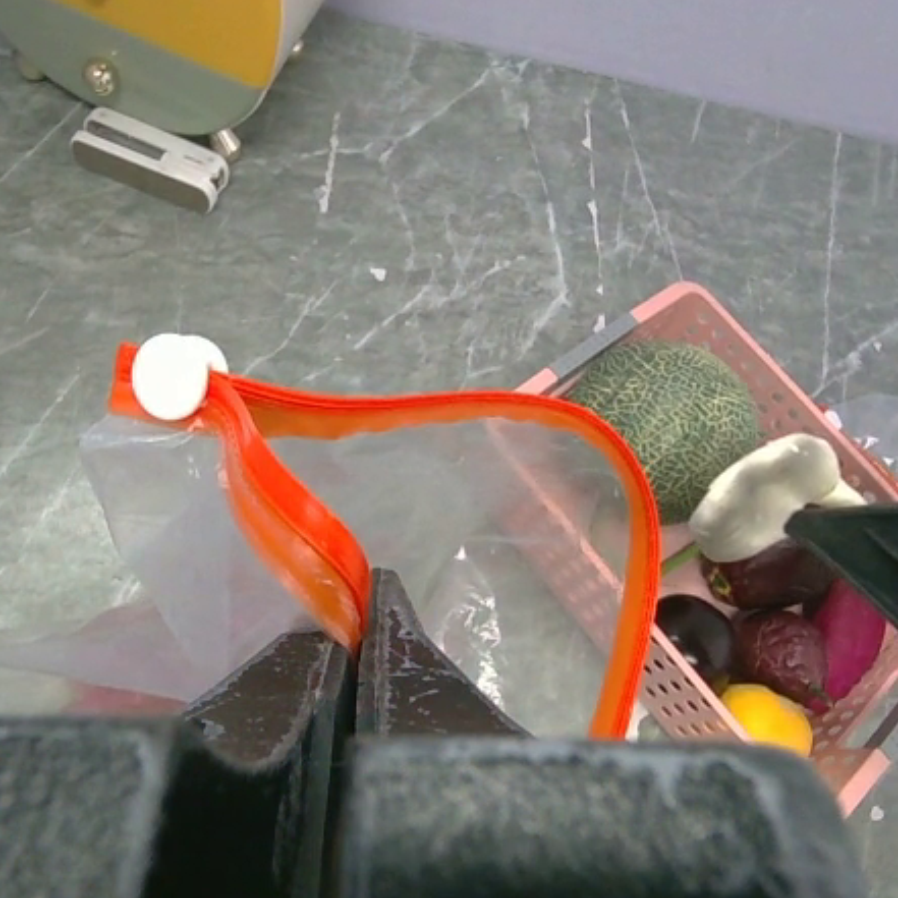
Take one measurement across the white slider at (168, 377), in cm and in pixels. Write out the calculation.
Actual size ≈ 1.5 cm
Opposite edges: (131, 377), (208, 377)
Size in the image = 208 − 131 = 77 px
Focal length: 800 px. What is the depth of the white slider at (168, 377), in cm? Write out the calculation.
Depth = focal length × actual size / size in the image = 800 × 1.5 / 77 = 15.6 cm
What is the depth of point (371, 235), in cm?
60.6
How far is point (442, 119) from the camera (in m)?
0.67
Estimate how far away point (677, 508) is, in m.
0.48
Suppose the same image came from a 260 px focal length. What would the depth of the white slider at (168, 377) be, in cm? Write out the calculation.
Depth = focal length × actual size / size in the image = 260 × 1.5 / 77 = 5.1 cm
